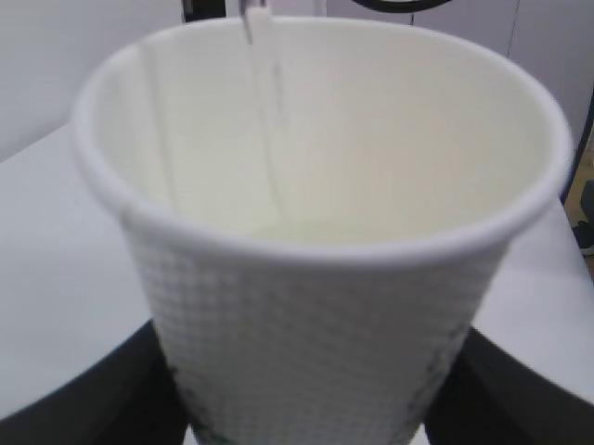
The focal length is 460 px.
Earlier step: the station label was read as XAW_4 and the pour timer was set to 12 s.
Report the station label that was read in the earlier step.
XAW_4
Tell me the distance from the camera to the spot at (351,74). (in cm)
approximately 11 centimeters
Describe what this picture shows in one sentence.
A close-up of a white textured cup held between dark gripper fingers above a white surface, with a thin pale stream coming down into it.
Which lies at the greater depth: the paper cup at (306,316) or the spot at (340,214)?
the spot at (340,214)
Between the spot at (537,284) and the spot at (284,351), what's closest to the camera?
the spot at (284,351)
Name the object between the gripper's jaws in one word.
Cup
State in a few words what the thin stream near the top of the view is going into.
The white cup
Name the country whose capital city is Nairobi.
Kenya
